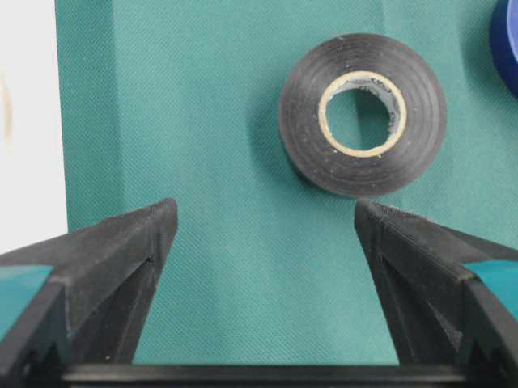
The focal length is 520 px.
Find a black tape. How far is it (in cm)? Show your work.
Position in the image: (405, 80)
Edges: (279, 115), (445, 115)
Size in the image = 445 − 279 = 166 px
True size ≈ 6.8 cm
Depth = focal length × true size / size in the image = 520 × 6.8 / 166 = 21.3 cm
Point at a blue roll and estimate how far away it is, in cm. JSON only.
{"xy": [500, 22], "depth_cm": 22.0}
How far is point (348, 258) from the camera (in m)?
0.226
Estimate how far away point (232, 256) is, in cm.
22.7
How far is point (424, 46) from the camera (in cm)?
23.2
